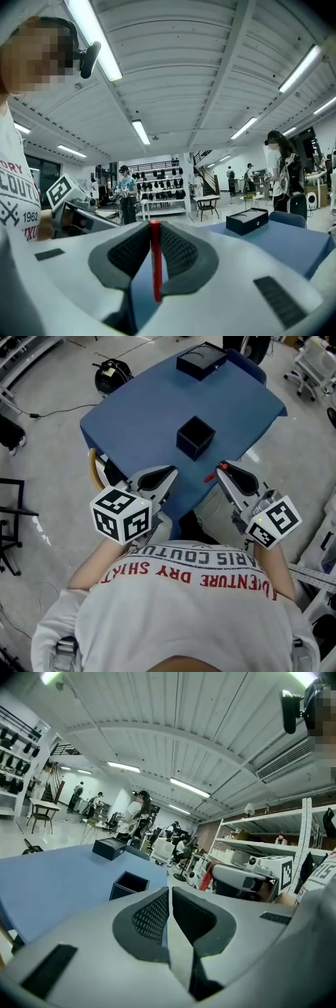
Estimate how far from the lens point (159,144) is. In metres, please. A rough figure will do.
3.8 metres.

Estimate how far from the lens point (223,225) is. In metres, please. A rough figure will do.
0.6 metres.

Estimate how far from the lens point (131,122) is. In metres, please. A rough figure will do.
2.2 metres.

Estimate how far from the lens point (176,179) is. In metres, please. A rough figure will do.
3.6 metres.

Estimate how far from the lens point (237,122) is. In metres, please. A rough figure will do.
2.9 metres.

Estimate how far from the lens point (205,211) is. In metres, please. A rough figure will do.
3.6 metres.

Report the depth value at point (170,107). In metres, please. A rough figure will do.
2.1 metres.

